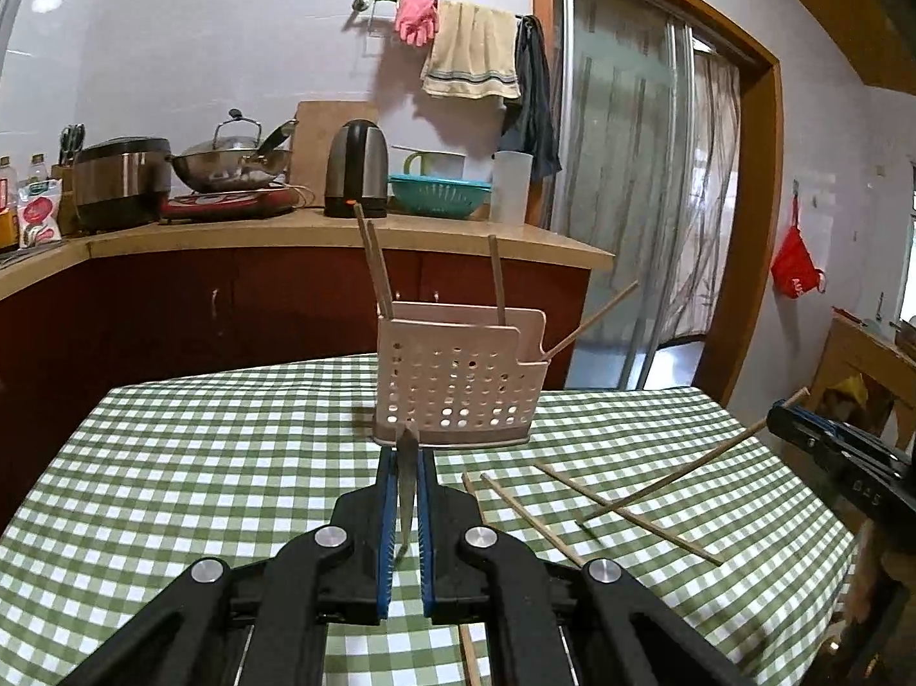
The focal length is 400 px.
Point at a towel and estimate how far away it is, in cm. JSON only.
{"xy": [470, 62], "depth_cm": 93.1}
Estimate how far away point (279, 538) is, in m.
0.296
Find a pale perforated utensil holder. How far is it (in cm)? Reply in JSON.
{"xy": [459, 378], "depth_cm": 39.6}
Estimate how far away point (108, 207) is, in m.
0.687
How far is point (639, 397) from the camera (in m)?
0.568
